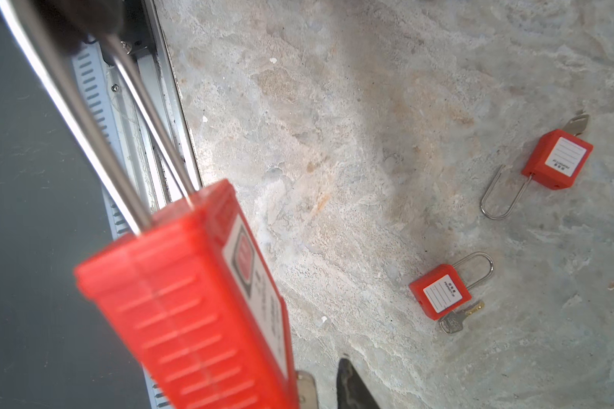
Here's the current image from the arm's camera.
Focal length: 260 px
<question>Which side edge of the frame is the silver-headed key near column 452, row 322 farthest from: right or left?</question>
<answer>left</answer>
<question>If the padlock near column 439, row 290 swapped spots with whatever lies at the centre of the frame, would the padlock head left or right?</question>
<answer>left</answer>
<question>If this photo were flipped top-to-bottom, on which side would the silver-headed key near column 452, row 322 appear, left or right?</question>
<answer>right</answer>
<question>I want a half-size crop that includes the padlock. Which half do I discard, right or left?</question>
<answer>left</answer>
